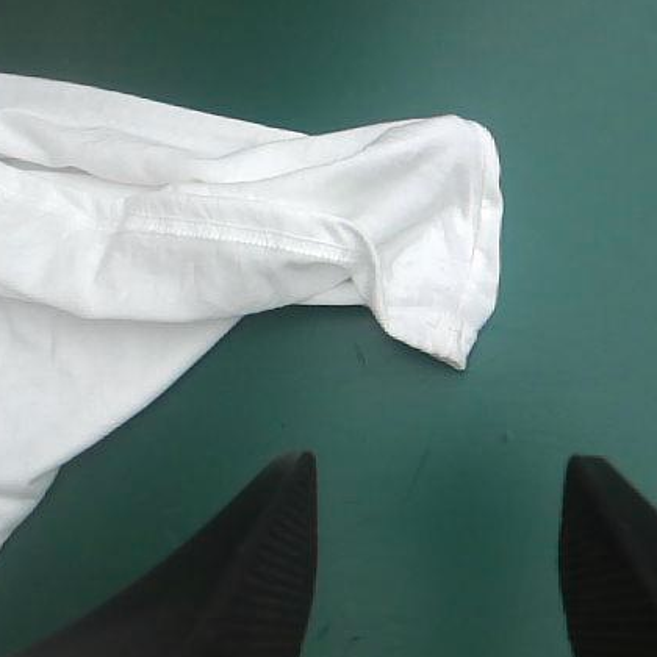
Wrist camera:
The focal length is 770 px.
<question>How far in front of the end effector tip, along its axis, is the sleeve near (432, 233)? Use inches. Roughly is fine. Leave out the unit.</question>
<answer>10</answer>
